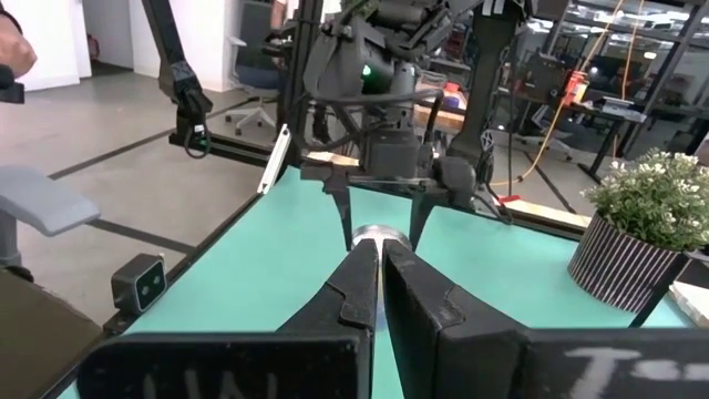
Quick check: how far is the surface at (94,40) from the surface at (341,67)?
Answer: around 558 cm
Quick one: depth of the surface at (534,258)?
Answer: around 63 cm
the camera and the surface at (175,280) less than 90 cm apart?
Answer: yes
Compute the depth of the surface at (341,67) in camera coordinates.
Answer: around 31 cm
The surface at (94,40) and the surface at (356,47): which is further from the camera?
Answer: the surface at (94,40)
